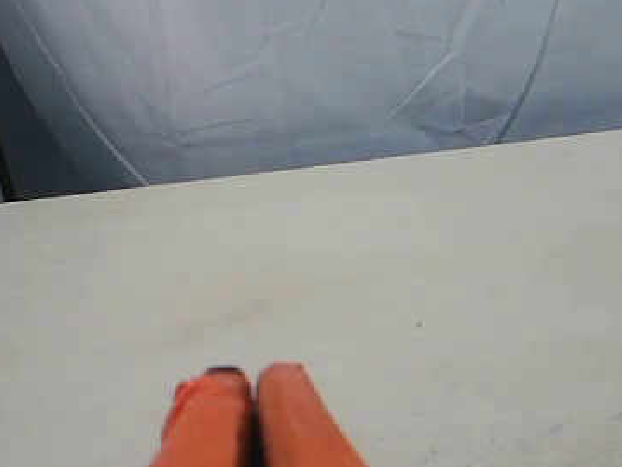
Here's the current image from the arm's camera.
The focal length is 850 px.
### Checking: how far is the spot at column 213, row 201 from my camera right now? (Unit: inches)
about 27.7 in

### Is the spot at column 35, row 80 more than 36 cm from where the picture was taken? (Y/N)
Y

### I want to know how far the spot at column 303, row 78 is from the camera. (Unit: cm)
about 78.4 cm

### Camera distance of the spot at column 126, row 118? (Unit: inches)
about 31.4 in

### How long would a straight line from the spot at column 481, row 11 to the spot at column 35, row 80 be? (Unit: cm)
about 42.0 cm

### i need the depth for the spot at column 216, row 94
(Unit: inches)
about 30.9 in

